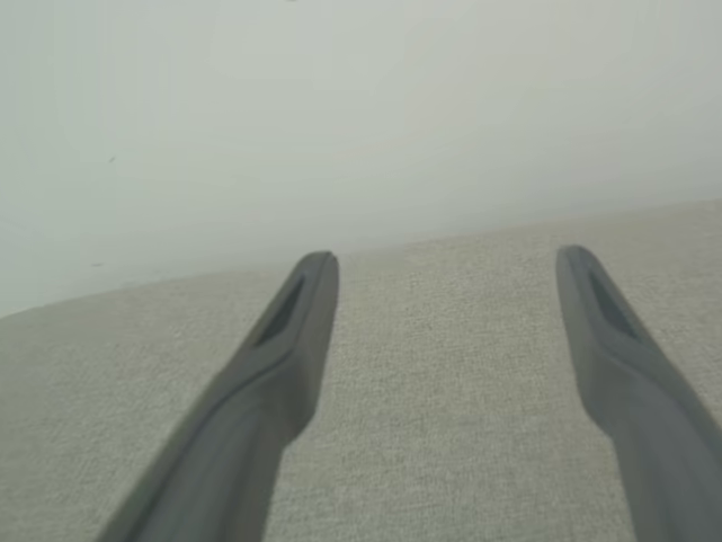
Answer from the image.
The straight-line distance between the wall at [477, 7] and the surface at [71, 242] is 48 cm.
The camera is separated from the wall at [477, 7] by 46 cm.
The estimated depth of the surface at [337, 114] from the camera is 53 cm.
The camera's distance to the surface at [373, 68] comes out to 50 cm.
From the surface at [86, 221] to the surface at [208, 266] it is 13 cm.
Of the surface at [86, 221] and the surface at [443, 246], nearest the camera position is the surface at [443, 246].
The camera is separated from the surface at [208, 266] by 64 cm.
Seen from the camera, the surface at [643, 50] lies at a depth of 47 cm.
